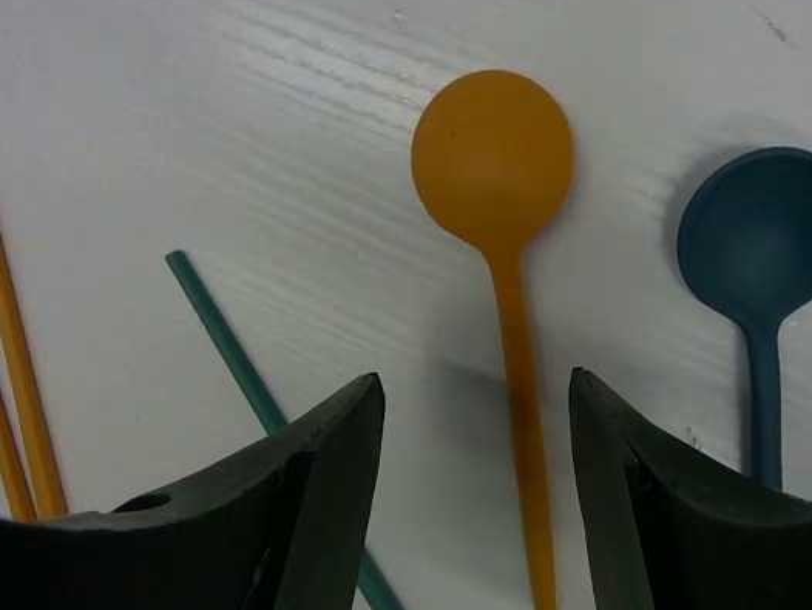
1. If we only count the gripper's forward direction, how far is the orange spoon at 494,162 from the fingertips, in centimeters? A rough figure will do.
4 cm from the fingertips.
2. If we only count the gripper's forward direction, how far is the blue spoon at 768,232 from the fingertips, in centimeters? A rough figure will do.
2 cm from the fingertips.
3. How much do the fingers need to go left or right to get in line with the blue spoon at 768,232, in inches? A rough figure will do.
My estimate is 3 in to the right.
